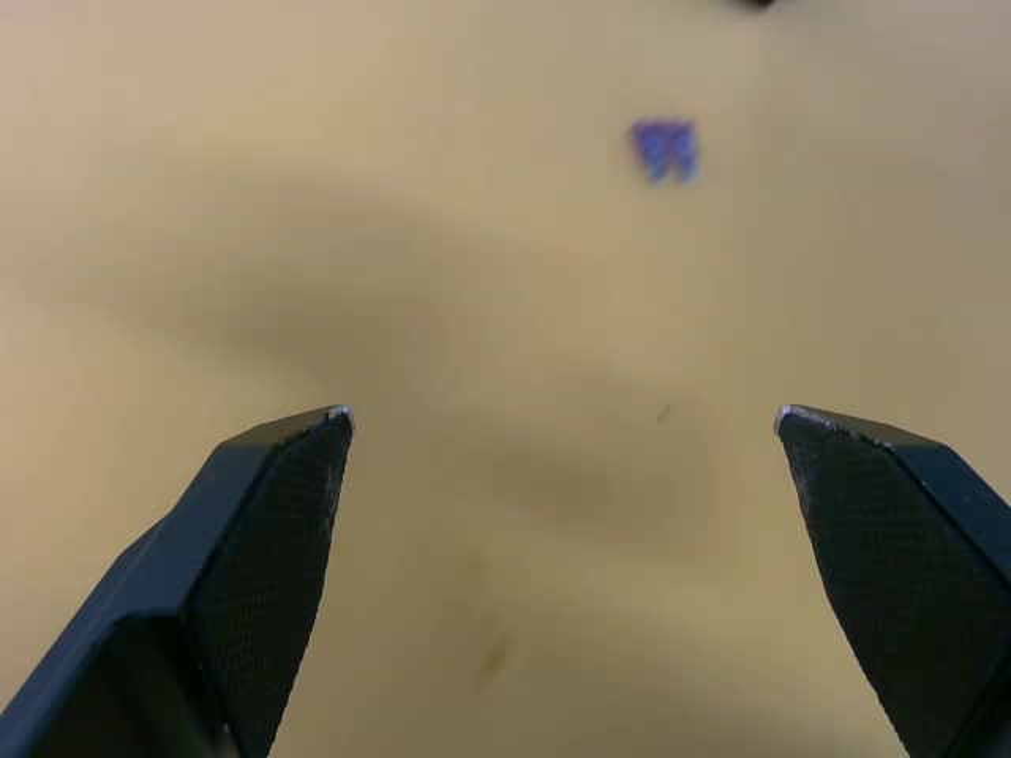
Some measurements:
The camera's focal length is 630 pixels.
The fuse has a depth from the camera of 7 inches.
